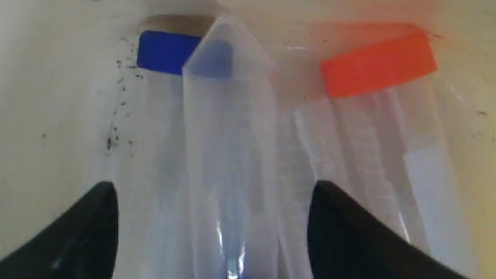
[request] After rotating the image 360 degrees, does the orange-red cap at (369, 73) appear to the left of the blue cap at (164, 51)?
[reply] no
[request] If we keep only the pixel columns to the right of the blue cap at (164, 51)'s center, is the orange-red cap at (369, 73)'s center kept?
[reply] yes
